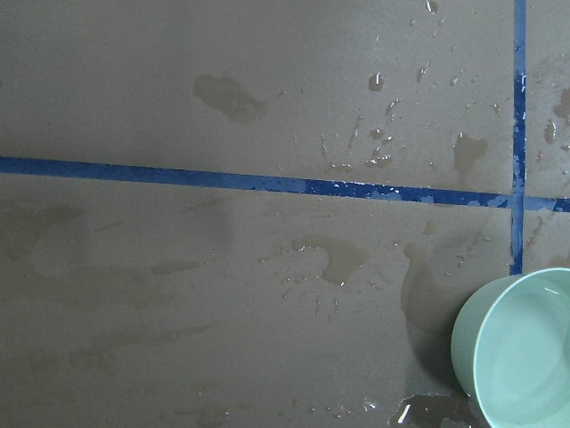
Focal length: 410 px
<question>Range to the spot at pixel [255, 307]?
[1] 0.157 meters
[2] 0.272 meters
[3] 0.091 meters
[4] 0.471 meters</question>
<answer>2</answer>
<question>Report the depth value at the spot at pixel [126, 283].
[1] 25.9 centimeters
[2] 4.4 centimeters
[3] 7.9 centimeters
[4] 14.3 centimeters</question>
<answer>1</answer>
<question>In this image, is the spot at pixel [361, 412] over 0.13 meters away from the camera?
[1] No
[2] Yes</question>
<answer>2</answer>
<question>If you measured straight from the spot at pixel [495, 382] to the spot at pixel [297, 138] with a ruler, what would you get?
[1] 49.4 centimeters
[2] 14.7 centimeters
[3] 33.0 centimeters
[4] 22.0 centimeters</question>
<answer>4</answer>
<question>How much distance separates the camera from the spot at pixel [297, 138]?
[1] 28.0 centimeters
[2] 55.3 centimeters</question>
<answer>1</answer>
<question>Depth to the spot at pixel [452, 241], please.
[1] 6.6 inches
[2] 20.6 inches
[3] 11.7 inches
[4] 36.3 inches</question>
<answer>3</answer>
